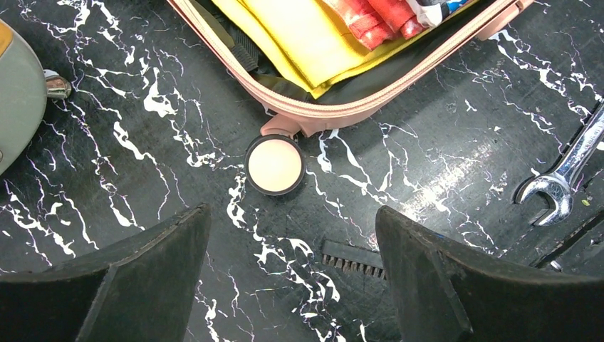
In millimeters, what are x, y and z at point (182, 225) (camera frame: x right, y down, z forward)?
(-42, 19, 115)

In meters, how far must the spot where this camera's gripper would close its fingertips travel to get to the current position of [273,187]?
0.123

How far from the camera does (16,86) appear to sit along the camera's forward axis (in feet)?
0.906

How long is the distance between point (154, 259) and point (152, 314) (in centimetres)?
1.6

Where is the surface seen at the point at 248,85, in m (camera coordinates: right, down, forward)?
(-0.034, -0.062, 0.216)

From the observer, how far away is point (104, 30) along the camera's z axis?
1.133 feet

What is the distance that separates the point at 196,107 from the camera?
332 mm

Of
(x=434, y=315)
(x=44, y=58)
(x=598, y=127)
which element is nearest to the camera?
(x=434, y=315)

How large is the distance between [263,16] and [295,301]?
281 millimetres

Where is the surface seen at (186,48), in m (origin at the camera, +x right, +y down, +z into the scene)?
(-0.121, -0.139, 0.337)

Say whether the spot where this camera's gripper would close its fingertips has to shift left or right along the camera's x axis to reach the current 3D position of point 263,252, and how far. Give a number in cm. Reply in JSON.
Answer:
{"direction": "left", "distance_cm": 3.1}

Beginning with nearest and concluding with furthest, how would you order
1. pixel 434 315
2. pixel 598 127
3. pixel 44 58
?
pixel 434 315, pixel 598 127, pixel 44 58

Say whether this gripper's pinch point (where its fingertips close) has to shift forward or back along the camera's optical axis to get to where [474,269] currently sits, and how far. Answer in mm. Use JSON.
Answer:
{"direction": "back", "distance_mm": 77}

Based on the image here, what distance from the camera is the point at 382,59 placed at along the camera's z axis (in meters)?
0.286

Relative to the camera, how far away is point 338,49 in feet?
0.921

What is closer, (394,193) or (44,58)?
(394,193)

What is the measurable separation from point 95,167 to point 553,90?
48.9 centimetres

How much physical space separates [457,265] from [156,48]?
36.6 cm

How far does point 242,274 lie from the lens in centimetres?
31.7

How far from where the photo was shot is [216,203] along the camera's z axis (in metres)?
0.324

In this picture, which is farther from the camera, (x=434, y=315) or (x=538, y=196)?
(x=538, y=196)

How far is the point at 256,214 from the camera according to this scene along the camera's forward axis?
321 mm

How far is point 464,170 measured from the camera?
0.310 metres

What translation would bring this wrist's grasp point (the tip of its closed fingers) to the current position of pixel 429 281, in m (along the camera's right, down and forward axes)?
(0.041, 0.014, -0.060)

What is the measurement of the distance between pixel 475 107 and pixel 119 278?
34.3 centimetres

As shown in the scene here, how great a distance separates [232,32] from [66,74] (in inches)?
7.96

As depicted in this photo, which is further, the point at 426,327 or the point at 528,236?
the point at 528,236
